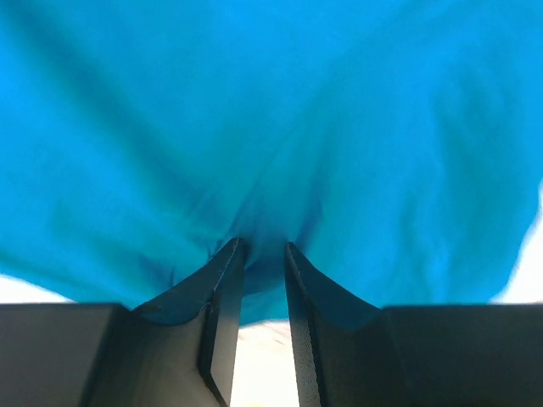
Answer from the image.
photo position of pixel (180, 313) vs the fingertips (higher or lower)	lower
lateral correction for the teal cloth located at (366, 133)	right
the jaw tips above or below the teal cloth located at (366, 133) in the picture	below
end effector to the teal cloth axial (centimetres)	2.3
